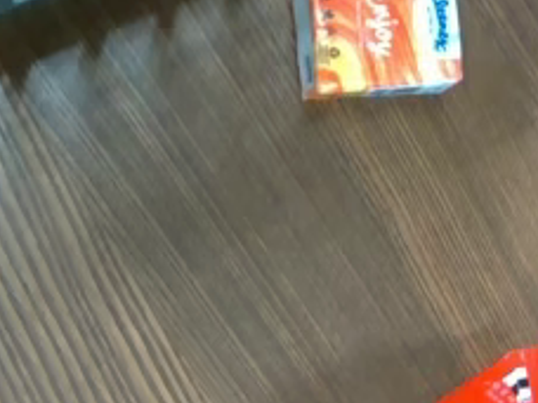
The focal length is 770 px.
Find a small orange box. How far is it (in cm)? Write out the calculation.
Location: (378, 20)
Edges: (297, 38), (457, 31)
Apparent size = √((457 - 297)² + (38 - 31)²) = 160 px
Real size ≈ 7.6 cm
Depth = focal length · real size / apparent size = 770 · 7.6 / 160 = 36.6 cm
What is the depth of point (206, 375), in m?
0.360
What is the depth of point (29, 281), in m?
0.341
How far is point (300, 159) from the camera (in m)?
0.368
